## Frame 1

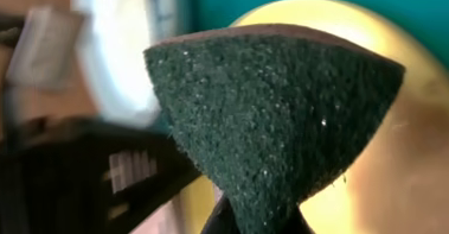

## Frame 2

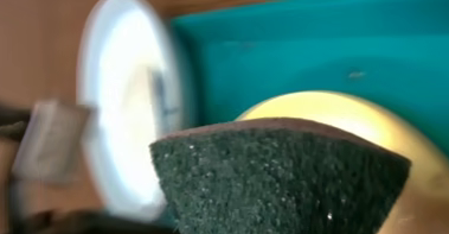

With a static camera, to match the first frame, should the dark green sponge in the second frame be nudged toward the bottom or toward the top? toward the top
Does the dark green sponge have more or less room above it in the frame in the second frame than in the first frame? more
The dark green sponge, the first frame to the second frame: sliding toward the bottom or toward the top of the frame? toward the bottom
